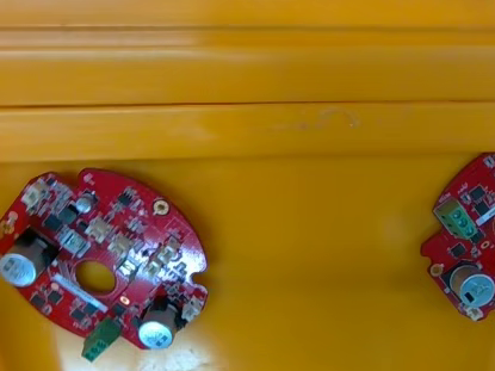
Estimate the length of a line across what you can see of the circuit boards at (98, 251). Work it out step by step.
Real size ~ 8.9 cm
Endpoints: (28, 184), (179, 329)
Size in pixels = sqrt((179 - 28)**2 + (329 - 184)**2) = 209 px
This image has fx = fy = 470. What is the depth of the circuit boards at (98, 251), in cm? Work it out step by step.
Depth = focal length * real size / size in pixels = 470 * 8.9 / 209 = 20.0 cm
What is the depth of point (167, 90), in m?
0.130
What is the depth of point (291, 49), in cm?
12.9
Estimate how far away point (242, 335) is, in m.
0.242
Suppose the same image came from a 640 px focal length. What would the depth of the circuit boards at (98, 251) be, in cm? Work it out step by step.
Depth = focal length * real size / size in pixels = 640 * 8.9 / 209 = 27.3 cm
